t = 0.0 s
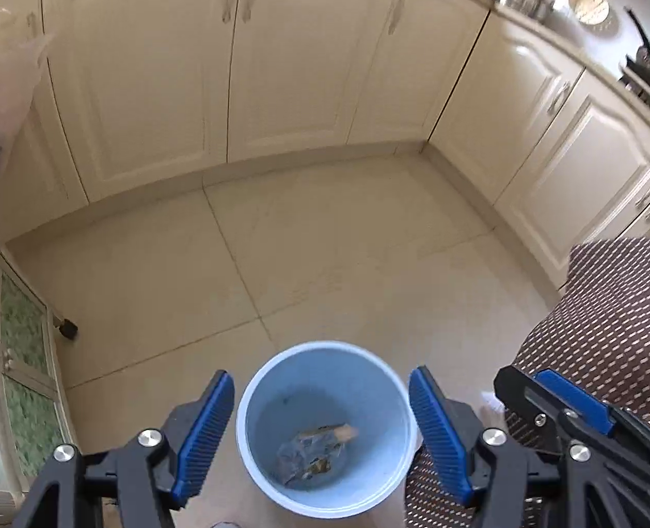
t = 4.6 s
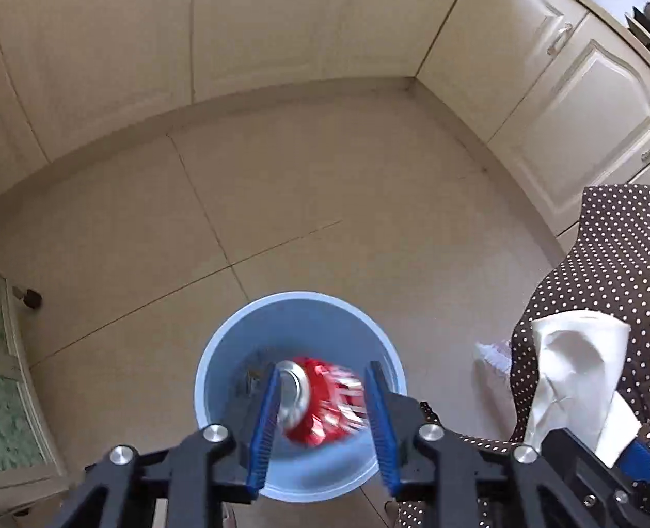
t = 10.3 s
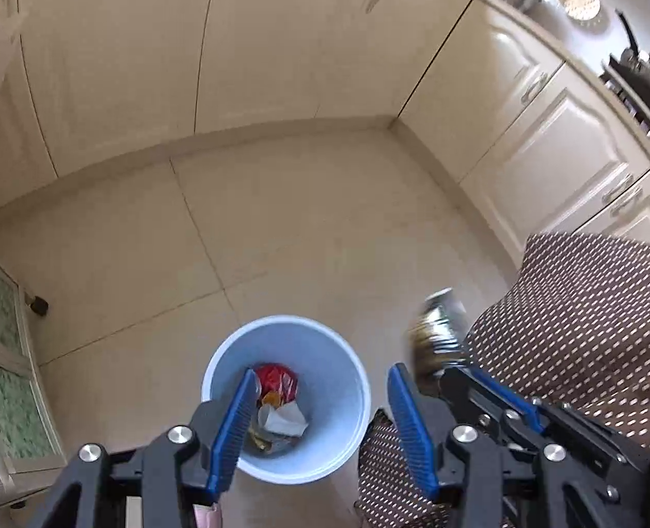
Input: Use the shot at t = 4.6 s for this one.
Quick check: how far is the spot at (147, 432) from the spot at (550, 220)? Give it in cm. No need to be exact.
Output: 126
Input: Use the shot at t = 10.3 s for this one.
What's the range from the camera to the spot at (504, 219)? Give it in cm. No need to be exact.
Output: 103
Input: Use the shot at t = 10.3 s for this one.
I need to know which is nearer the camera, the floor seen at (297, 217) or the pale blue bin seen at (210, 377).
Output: pale blue bin
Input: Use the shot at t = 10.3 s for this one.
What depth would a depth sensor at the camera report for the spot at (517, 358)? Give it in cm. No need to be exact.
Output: 32
